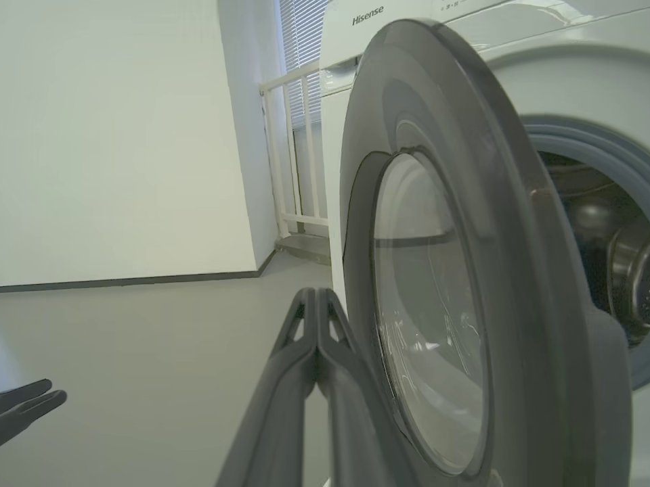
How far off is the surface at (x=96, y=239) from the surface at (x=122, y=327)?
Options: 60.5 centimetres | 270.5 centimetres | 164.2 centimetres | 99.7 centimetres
60.5 centimetres
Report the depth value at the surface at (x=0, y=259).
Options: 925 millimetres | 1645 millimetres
1645 millimetres
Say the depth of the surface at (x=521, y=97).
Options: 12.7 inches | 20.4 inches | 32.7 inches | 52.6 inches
12.7 inches
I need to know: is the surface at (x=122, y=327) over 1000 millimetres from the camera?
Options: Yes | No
Yes
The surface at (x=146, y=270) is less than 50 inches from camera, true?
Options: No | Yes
No
